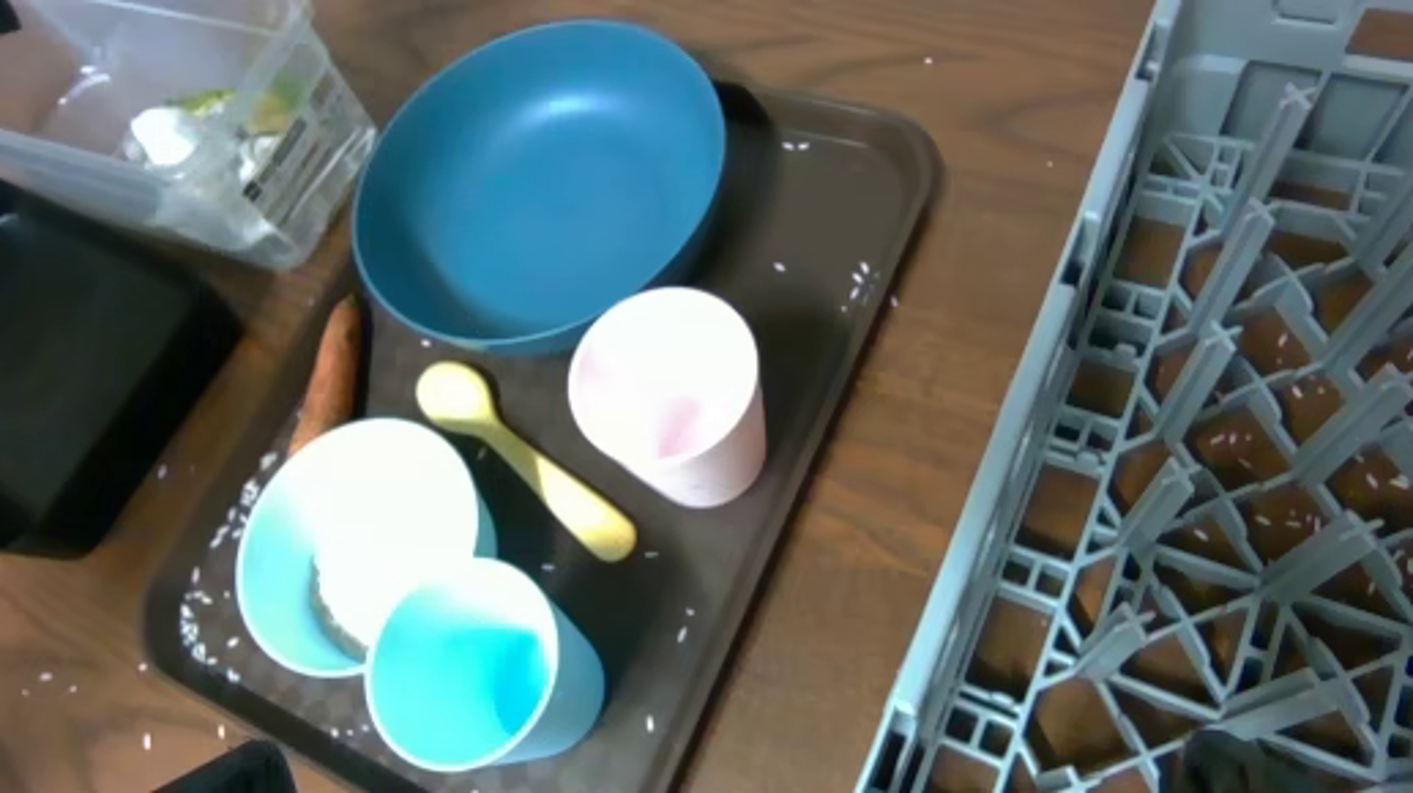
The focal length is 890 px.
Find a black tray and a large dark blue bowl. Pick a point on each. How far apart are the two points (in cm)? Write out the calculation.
Black tray: at (829, 168), depth ≈ 46.9 cm
Large dark blue bowl: at (539, 187), depth ≈ 50.5 cm
Difference in the image plane ≈ 16.1 cm
Depth difference = 50.5 - 46.9 = 3.6 cm
Straight-line distance = √(difference in the image plane² + depth difference²) = √(16.1² + 3.6²) = 16.5 cm
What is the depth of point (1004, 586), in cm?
36.0
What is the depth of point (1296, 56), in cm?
36.2
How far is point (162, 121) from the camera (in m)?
0.52
